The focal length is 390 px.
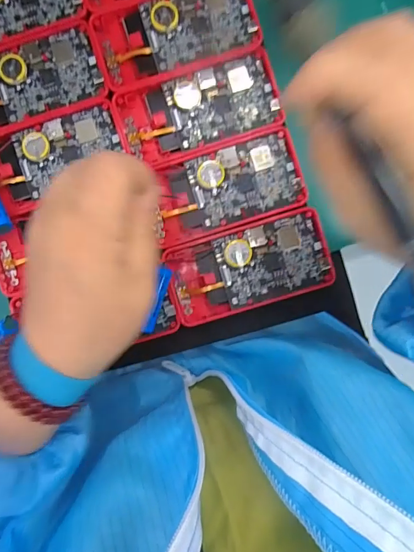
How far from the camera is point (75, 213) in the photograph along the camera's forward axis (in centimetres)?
17.4

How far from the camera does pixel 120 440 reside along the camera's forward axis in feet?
0.804

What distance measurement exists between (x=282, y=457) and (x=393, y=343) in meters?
0.130

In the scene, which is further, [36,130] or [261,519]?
[36,130]

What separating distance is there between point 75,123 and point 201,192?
0.111 m

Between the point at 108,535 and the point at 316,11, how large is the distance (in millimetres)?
395

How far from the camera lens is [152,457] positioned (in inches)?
8.87

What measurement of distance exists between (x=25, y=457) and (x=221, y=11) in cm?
33.7

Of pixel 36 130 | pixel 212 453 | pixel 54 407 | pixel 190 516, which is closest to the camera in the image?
pixel 190 516

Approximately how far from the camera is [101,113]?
29.9cm

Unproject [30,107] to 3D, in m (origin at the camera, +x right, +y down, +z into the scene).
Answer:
(-0.137, -0.131, 0.300)

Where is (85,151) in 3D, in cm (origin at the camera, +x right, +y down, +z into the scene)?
(-9.5, -9.6, 30.0)

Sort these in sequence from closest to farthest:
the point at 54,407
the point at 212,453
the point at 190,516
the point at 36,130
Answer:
the point at 190,516 → the point at 54,407 → the point at 212,453 → the point at 36,130

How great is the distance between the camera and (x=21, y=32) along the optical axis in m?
0.301

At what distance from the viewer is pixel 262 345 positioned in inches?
11.16

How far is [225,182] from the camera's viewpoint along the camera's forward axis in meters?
0.299

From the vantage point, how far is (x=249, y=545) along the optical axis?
18.3 cm

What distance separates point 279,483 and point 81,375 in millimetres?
112

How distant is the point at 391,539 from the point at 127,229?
169 mm

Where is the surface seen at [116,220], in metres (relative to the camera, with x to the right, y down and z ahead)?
(-0.042, -0.026, 0.181)

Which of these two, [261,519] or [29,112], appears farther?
[29,112]

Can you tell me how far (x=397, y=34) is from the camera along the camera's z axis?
0.158 metres
